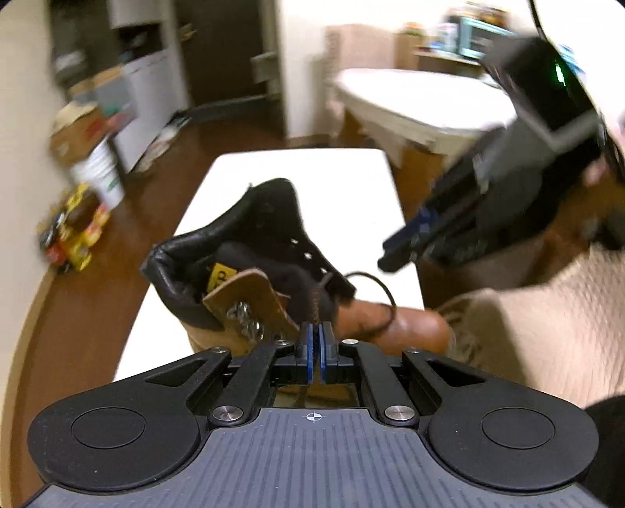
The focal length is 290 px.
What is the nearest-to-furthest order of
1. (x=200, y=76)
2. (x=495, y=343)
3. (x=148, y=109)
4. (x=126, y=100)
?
(x=495, y=343), (x=126, y=100), (x=148, y=109), (x=200, y=76)

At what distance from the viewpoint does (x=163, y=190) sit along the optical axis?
1.75 m

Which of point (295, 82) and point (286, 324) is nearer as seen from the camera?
point (286, 324)

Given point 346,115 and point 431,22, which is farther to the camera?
point 431,22

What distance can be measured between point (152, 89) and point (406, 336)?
2.86m

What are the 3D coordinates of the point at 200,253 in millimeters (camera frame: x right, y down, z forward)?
(-88, -4, 220)

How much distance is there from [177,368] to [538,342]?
2.385ft

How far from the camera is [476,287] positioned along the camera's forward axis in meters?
1.16

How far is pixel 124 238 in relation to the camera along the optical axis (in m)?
1.44

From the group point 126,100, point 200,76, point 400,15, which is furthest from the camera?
point 200,76

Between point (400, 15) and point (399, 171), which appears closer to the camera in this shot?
point (399, 171)

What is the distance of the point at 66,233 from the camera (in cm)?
115.6

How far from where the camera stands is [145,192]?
69.33 inches

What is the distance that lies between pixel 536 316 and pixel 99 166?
2.26 metres

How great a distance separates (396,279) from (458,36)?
1876 millimetres

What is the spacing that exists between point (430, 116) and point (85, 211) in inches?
67.97

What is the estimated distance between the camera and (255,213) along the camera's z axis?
0.746 ft

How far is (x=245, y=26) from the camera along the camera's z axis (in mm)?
2337

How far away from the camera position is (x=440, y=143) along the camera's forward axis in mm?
562

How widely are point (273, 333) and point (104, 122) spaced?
212.7 centimetres

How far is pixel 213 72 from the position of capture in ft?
8.75

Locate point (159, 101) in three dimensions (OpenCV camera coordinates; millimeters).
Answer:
(-1454, -1500, 2217)

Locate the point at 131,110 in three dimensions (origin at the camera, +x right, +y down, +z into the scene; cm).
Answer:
(-141.3, -116.0, 174.9)
